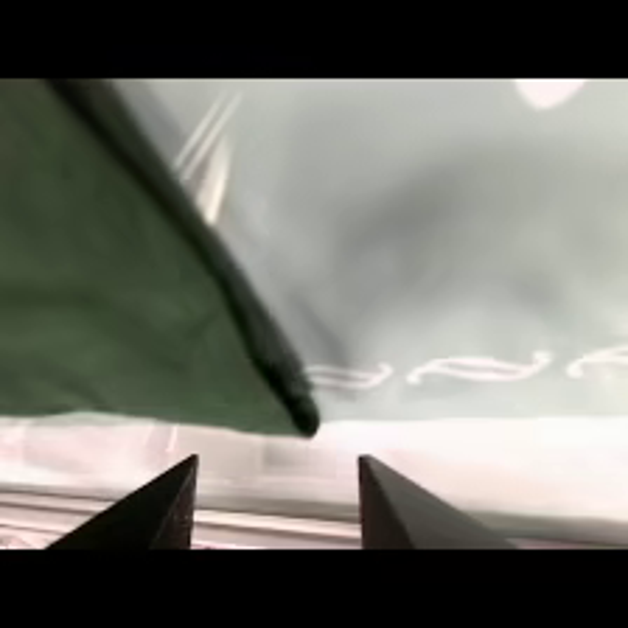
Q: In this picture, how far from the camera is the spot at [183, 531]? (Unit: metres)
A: It's roughly 0.178 m from the lens.
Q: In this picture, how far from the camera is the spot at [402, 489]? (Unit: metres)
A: It's roughly 0.165 m from the lens.
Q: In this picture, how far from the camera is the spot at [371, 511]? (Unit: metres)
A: It's roughly 0.179 m from the lens.
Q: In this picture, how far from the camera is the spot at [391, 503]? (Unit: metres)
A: It's roughly 0.159 m from the lens.
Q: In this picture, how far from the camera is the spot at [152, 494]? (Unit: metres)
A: It's roughly 0.160 m from the lens.
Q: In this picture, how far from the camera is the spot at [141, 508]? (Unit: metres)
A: It's roughly 0.150 m from the lens.
